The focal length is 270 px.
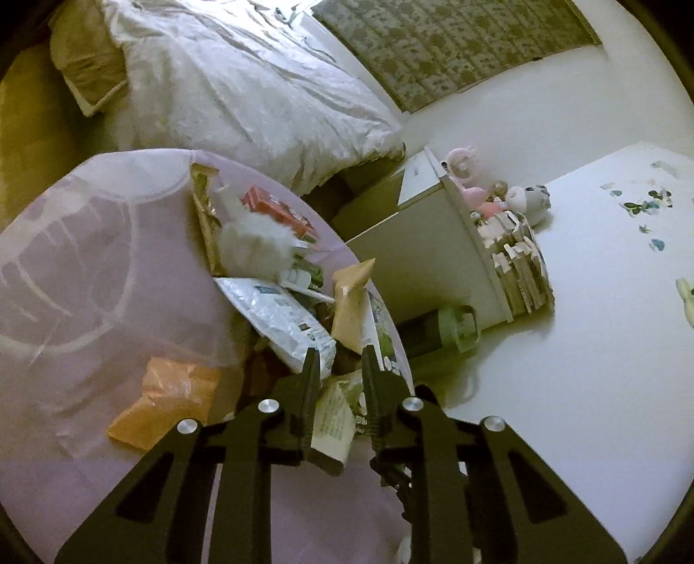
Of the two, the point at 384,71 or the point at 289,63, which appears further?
the point at 384,71

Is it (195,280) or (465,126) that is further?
(465,126)

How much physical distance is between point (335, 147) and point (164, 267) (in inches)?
34.08

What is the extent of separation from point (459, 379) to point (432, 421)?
943 millimetres

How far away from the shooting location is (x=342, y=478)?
232 millimetres

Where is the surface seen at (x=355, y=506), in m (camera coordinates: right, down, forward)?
(0.016, 0.241, 0.224)

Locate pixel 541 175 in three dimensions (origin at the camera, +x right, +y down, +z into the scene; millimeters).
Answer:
(1486, -850, 1432)

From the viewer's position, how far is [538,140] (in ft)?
4.298

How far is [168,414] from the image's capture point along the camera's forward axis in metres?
0.126

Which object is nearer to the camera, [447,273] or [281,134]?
[281,134]

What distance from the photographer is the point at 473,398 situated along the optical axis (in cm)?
77.3

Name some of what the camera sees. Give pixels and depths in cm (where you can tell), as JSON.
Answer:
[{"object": "orange packet", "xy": [160, 398], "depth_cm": 12.4}, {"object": "white cabinet", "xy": [429, 243], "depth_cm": 81.6}, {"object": "bed", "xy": [242, 95], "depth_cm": 44.3}, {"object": "green bottle", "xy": [451, 329], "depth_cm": 75.9}, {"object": "pale printed wrapper", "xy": [333, 420]}]

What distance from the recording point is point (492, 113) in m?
1.347

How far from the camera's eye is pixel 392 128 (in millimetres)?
1411

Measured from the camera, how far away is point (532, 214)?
1.141 metres

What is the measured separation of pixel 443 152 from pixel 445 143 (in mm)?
74

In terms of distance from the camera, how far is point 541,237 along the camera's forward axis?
3.610ft

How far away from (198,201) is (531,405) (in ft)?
2.989
